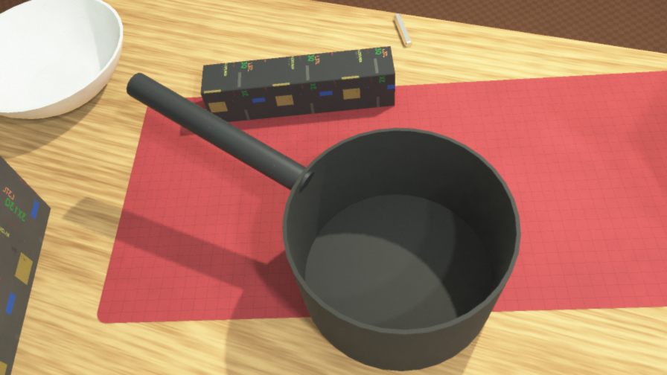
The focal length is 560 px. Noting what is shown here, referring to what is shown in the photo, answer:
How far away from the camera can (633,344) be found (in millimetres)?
433

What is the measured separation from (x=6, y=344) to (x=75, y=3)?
397 millimetres

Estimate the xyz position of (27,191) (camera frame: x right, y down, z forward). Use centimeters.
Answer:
(-28.1, 0.4, 51.0)

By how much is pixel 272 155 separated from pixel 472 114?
0.784 ft

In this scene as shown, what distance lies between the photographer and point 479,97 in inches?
22.96

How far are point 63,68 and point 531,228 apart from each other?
54.8 cm

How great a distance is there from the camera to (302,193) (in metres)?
0.44

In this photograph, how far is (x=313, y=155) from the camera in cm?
55.8

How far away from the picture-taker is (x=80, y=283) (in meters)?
0.50

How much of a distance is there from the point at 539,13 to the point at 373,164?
1.56 m

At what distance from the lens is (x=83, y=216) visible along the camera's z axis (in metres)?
0.54

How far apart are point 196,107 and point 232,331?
0.19 meters

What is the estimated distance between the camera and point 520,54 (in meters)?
0.61

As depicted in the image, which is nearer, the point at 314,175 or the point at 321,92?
the point at 314,175

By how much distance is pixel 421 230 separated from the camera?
1.631 ft

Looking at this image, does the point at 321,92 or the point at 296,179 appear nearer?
the point at 296,179

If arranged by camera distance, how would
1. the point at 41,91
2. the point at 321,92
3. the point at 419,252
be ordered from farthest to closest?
the point at 41,91, the point at 321,92, the point at 419,252

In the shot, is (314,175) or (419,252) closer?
(314,175)

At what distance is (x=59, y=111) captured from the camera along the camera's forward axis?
22.66 inches

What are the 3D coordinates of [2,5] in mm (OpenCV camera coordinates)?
(-1215, -668, 2041)

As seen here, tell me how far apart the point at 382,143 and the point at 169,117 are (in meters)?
0.18

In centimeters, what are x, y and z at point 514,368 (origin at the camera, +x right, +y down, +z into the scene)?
(14.0, 14.0, 43.0)

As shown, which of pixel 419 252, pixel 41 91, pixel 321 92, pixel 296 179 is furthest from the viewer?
pixel 41 91
